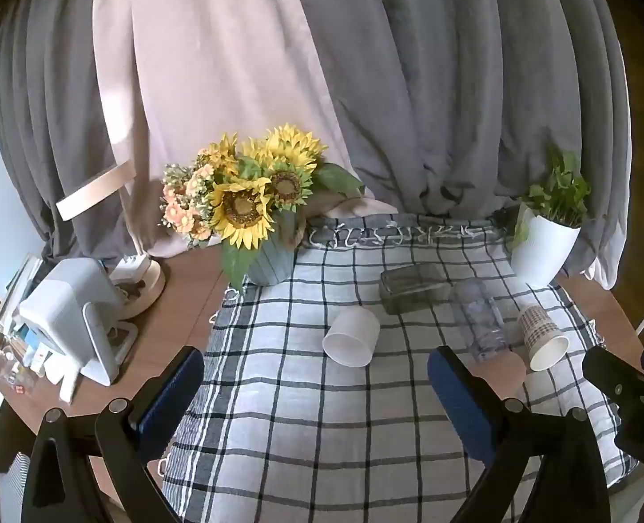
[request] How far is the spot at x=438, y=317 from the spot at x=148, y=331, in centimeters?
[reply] 52.9cm
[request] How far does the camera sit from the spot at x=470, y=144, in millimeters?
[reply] 433mm
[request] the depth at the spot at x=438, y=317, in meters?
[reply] 0.413m
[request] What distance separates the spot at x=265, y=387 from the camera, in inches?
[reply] 13.4in
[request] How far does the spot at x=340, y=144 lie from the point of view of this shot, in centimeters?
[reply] 55.5cm
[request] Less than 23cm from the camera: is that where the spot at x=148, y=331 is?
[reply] no
